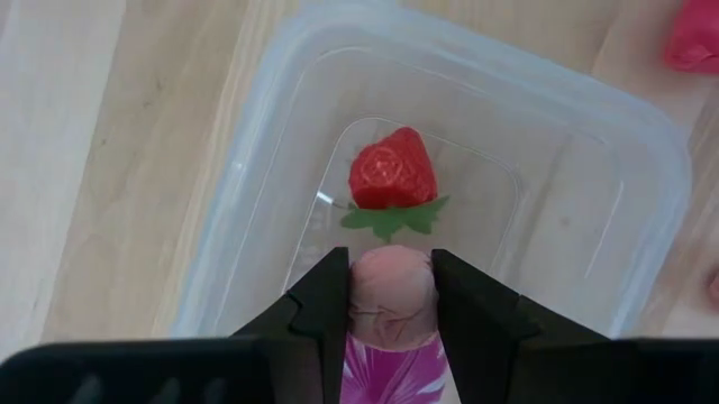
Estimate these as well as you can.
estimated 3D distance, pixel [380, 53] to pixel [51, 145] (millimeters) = 145
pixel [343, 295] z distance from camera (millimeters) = 81
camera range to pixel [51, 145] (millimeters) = 153
